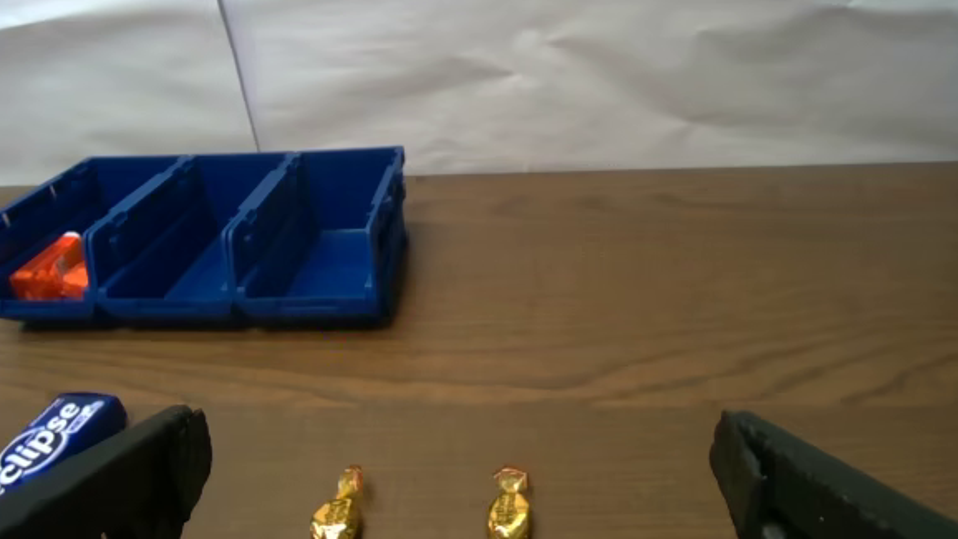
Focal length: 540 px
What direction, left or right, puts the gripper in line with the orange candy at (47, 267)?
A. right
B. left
B.

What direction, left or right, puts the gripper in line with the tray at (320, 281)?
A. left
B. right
A.

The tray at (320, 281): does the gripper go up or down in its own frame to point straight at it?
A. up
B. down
B.

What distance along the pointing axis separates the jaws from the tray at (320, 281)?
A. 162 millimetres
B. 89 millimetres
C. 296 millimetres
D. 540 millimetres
C.

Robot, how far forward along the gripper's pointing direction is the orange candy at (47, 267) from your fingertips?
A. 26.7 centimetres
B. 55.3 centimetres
A.

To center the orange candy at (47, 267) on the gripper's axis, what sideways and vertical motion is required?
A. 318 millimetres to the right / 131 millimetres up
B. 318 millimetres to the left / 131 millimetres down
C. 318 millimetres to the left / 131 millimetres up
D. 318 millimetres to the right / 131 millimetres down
B.

